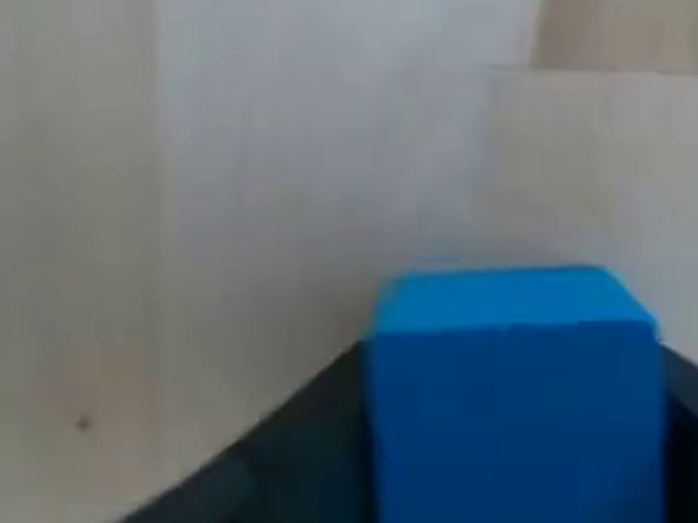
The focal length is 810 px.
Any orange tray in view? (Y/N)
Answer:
N.
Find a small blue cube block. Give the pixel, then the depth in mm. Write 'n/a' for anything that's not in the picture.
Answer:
column 517, row 429, 78 mm
